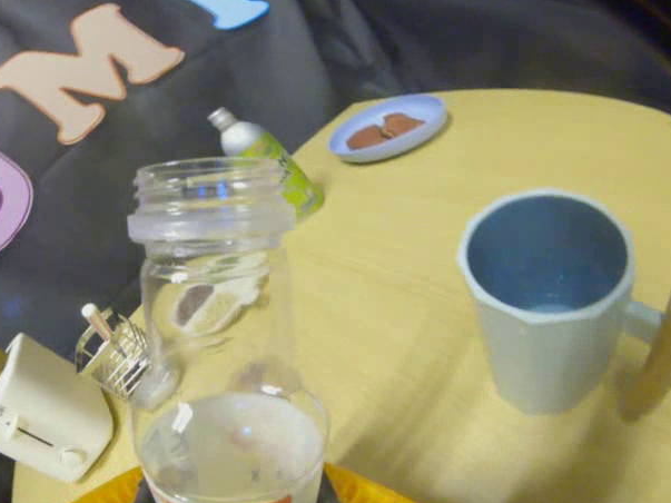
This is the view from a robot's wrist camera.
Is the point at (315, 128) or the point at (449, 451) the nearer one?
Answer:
the point at (449, 451)
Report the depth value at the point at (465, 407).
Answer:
19.2 cm
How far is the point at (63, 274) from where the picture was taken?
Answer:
59.5 cm
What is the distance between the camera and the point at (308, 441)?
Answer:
8.8 cm
